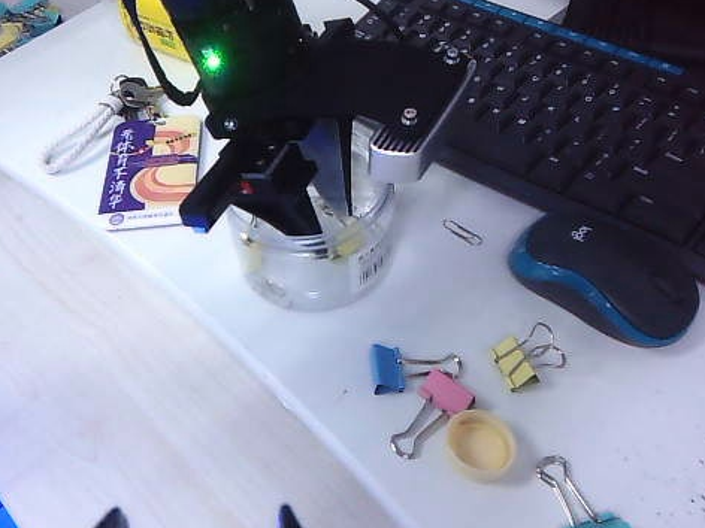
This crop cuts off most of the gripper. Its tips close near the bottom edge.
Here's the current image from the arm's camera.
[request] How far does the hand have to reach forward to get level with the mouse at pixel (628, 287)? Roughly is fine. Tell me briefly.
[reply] Roughly 233 mm ahead of the tips.
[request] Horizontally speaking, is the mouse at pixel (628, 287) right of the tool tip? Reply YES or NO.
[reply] YES.
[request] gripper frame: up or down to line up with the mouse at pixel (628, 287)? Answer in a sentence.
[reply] Go down.
